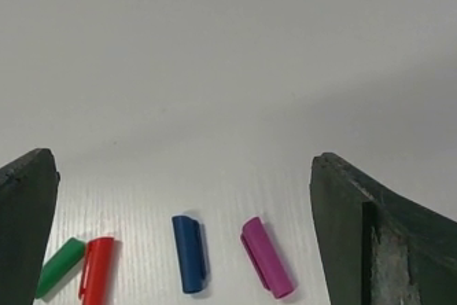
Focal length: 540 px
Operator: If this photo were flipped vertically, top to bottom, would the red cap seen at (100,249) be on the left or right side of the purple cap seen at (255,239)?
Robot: left
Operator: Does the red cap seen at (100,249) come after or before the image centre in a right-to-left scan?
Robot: after
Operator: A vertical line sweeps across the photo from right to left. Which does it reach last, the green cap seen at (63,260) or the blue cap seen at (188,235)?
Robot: the green cap
